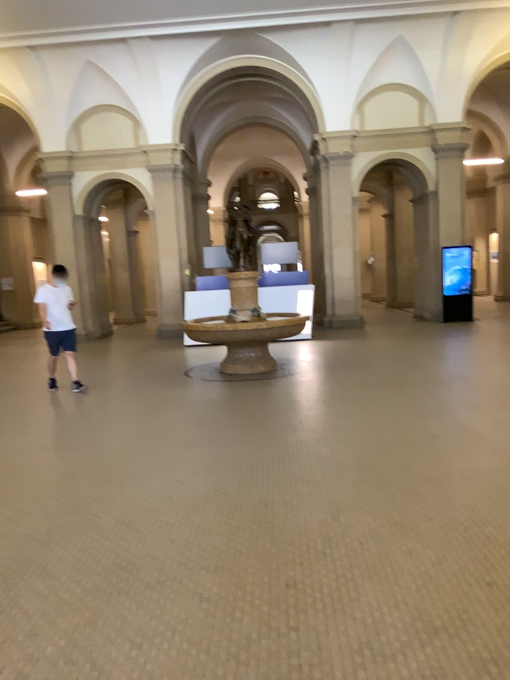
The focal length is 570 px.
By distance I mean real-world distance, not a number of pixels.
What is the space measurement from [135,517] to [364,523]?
53.8 inches

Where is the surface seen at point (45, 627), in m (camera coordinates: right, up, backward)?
(-0.90, -1.24, -2.42)

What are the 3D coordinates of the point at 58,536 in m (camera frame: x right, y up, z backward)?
(-1.14, -1.15, -3.26)

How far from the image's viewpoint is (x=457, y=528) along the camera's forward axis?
121 inches

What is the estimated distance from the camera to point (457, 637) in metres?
2.20

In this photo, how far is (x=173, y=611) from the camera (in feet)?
8.08

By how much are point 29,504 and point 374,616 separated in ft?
8.03

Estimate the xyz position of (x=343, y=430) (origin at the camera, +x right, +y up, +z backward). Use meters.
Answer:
(0.76, -0.81, -4.95)

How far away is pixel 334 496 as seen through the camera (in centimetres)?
359

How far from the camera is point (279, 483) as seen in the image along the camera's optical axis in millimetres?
3867

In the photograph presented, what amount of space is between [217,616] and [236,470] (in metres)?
1.76

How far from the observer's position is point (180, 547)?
3041 mm

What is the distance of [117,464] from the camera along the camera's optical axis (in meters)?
4.41

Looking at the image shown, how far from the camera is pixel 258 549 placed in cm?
296

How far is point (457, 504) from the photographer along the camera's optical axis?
132 inches
